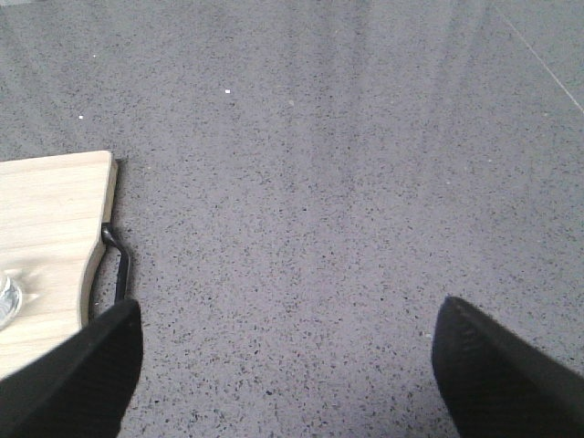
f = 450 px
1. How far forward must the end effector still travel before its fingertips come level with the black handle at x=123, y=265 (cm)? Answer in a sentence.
The gripper's remaining advance to be level with the black handle at x=123, y=265 is 21.0 centimetres.
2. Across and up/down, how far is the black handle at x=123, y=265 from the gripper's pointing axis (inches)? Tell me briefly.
You'd move 5.1 inches left and 3.5 inches down.
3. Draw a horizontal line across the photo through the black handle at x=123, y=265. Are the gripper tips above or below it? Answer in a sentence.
The gripper tips appear below the black handle at x=123, y=265 in the photo.
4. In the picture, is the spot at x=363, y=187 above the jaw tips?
Yes.
